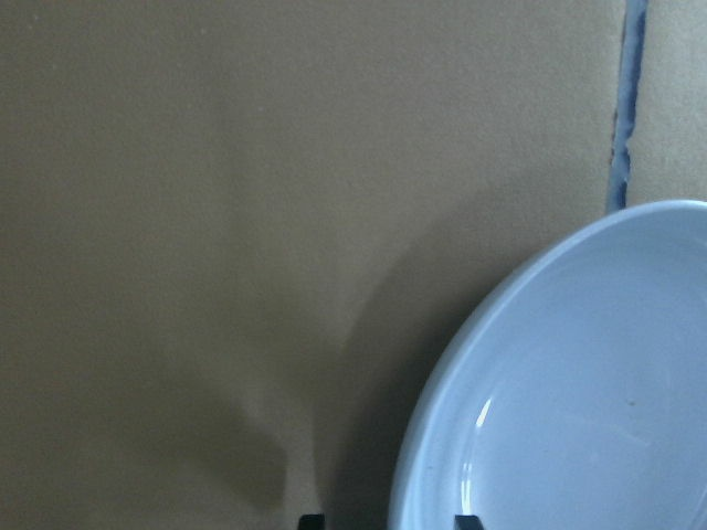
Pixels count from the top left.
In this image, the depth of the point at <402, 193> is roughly 16 centimetres.
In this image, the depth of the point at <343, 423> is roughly 16 centimetres.
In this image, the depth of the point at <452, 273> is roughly 17 centimetres.
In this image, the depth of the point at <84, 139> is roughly 12 centimetres.
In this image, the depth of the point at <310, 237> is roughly 15 centimetres.
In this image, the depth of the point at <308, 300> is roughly 15 centimetres.
